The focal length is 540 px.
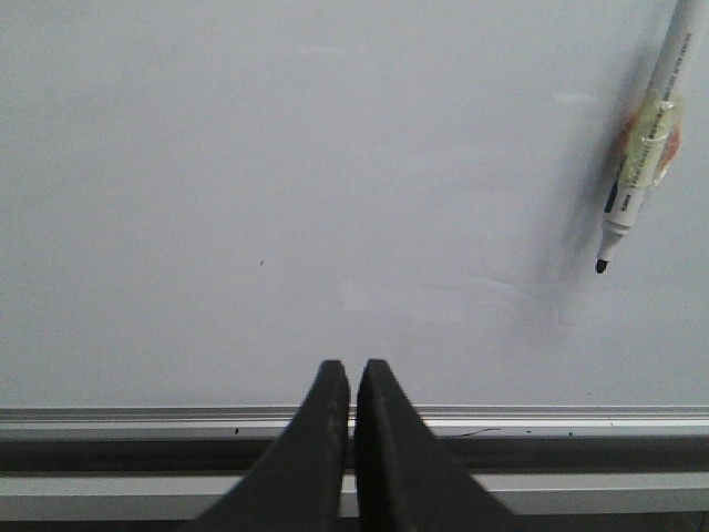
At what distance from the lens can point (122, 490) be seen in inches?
12.61

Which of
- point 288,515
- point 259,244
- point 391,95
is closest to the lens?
point 288,515

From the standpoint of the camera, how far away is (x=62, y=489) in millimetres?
319

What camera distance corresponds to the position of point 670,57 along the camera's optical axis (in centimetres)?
24.9

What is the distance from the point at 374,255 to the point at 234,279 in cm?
7.4

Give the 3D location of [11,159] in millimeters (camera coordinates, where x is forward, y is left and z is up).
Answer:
(256, 159, 39)

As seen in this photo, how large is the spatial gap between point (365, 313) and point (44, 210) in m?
0.165

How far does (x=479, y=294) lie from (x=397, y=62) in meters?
0.126

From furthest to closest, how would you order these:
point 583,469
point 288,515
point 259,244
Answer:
point 583,469 → point 259,244 → point 288,515

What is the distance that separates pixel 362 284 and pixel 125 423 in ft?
0.504

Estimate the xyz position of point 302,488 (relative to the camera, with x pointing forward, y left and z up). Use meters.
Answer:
(0.069, 0.007, -0.031)

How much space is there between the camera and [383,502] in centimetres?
6.8

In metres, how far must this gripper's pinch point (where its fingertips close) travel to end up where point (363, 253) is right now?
0.167

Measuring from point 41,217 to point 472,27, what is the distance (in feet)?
0.728

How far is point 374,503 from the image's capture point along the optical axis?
0.251 ft

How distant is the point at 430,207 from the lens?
0.274 m

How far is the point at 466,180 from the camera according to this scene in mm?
270

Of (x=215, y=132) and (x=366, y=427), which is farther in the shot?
(x=215, y=132)

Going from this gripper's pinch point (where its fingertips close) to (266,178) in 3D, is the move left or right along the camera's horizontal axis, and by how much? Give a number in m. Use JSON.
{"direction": "left", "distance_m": 0.043}

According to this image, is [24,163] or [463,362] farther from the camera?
[463,362]

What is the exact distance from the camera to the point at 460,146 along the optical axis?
0.265 meters

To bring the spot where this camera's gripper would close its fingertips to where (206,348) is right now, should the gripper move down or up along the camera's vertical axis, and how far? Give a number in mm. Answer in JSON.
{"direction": "down", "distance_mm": 23}

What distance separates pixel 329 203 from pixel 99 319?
13.4 centimetres

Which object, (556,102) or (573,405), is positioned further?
(573,405)

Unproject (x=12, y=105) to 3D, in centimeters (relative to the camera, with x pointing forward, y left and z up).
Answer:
(24.8, 15.4, 6.2)

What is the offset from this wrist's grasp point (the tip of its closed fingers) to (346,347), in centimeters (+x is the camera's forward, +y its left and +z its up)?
(18.2, 0.5, -2.3)

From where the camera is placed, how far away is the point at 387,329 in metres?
0.296
